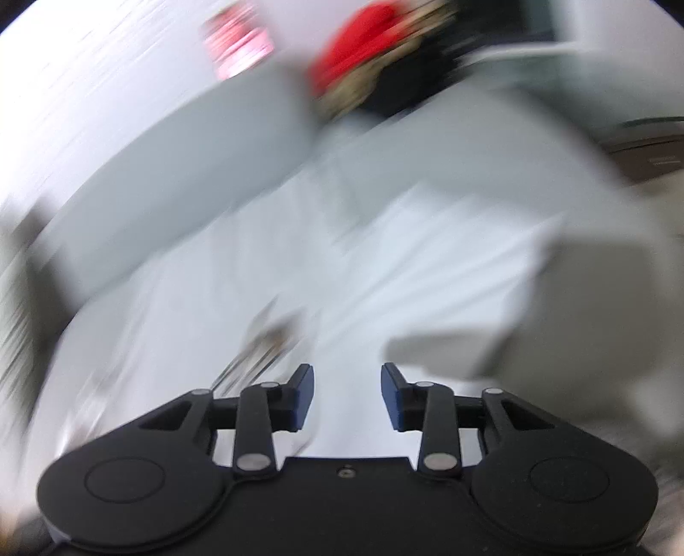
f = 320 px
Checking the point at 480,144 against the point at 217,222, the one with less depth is the point at 480,144.
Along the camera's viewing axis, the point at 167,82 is 526 mm out.
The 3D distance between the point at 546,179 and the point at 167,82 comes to 772 mm.
